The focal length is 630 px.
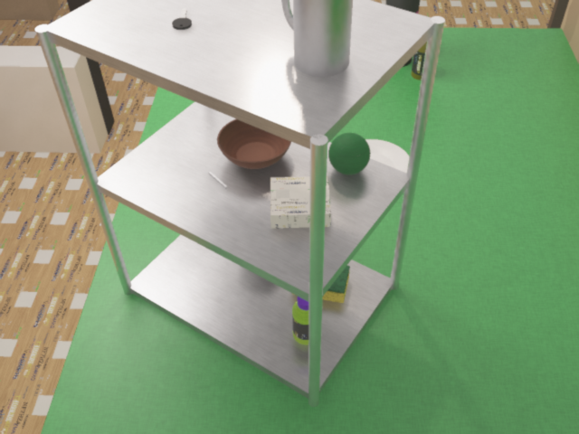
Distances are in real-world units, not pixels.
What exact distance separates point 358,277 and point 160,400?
0.427 m

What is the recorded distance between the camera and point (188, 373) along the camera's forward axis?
1.100 meters

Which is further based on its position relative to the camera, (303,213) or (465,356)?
(465,356)

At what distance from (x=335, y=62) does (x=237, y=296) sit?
1.932 ft

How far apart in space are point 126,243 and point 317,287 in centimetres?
62.0

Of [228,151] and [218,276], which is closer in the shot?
[228,151]

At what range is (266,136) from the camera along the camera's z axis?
1071 mm

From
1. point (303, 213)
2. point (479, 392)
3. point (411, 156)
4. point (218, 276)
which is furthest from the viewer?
point (218, 276)

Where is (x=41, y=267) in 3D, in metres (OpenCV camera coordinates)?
(-0.940, 0.190, 2.400)

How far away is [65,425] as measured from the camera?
3.405 feet

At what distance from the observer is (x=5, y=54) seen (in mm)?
2596

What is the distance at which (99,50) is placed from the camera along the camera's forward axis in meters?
0.784

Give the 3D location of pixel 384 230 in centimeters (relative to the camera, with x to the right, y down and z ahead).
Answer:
(19.8, 2.7, 132.7)

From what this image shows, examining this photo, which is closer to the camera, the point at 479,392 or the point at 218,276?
the point at 479,392

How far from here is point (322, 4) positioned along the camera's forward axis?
670 millimetres

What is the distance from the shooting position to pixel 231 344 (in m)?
1.118

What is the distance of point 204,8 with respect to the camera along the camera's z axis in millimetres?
852

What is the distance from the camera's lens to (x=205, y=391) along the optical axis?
42.33 inches

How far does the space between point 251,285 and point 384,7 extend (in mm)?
584

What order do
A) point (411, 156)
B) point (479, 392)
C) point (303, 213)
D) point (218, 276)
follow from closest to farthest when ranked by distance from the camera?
point (303, 213)
point (411, 156)
point (479, 392)
point (218, 276)

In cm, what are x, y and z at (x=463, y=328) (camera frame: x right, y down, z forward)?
(31.7, 20.3, 115.4)

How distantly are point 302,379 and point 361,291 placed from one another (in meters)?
0.215

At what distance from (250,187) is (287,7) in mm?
326
